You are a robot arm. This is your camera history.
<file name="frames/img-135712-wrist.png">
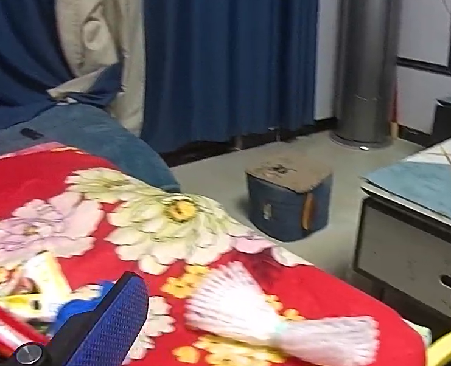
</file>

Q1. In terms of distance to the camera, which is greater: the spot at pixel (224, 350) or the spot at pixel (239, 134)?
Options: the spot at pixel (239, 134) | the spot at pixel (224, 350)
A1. the spot at pixel (239, 134)

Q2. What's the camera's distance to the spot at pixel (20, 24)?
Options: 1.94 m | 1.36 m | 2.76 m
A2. 1.36 m

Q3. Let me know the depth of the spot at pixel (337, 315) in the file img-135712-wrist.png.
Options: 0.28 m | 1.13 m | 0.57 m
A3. 0.28 m

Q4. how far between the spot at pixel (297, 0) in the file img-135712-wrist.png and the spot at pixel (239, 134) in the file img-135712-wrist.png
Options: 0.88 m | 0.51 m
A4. 0.88 m

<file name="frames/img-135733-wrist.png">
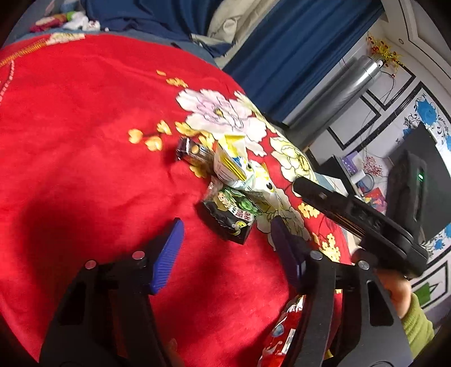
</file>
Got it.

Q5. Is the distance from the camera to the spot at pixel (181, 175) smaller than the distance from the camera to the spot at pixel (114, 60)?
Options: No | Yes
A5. Yes

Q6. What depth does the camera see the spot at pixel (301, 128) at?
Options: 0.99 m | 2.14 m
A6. 2.14 m

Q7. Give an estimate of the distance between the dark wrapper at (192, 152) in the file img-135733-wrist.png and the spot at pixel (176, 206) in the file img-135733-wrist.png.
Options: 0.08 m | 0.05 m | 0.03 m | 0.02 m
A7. 0.05 m

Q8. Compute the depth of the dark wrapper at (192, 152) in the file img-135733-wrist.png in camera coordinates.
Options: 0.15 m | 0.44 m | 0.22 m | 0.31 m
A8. 0.15 m

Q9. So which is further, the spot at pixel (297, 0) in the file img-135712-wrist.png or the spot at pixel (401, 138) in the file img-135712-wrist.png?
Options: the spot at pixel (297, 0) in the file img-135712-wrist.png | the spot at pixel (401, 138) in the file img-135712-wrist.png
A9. the spot at pixel (401, 138) in the file img-135712-wrist.png

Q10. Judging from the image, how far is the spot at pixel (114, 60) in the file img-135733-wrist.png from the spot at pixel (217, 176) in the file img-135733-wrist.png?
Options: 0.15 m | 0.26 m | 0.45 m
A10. 0.26 m

